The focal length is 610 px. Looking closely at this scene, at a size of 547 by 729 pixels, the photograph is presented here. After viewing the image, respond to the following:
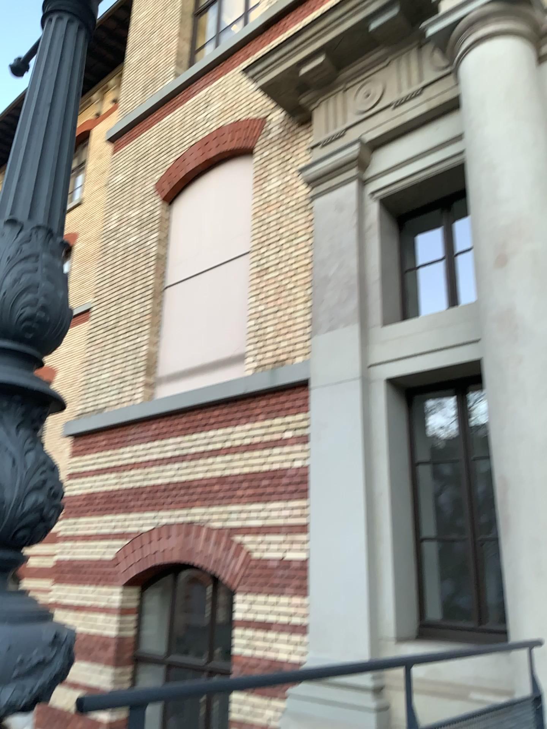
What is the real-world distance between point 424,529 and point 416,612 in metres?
0.61

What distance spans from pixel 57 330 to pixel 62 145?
419 millimetres

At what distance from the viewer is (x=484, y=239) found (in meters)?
3.76

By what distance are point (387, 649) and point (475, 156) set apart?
3433 millimetres

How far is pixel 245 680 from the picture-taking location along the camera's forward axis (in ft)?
4.45

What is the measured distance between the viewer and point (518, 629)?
3.01 m

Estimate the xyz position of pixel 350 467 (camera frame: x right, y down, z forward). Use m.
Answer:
(0.62, 0.88, 4.85)

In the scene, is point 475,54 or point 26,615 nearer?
point 26,615

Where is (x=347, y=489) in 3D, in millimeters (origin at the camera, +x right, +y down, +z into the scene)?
(594, 1051, 4789)

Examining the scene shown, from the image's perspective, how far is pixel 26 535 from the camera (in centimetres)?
103

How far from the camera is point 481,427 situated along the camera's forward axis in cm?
469

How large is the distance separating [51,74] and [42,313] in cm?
61

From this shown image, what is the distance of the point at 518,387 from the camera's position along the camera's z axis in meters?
3.30

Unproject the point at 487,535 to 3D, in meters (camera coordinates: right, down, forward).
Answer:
(1.57, 1.30, 4.42)

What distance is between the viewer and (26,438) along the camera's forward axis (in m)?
1.05

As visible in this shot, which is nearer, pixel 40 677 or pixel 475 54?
pixel 40 677

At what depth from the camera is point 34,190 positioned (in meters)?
1.25

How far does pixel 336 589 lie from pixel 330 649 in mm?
415

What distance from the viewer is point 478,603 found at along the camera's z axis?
4.32 m

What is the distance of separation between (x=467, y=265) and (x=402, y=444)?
153 cm
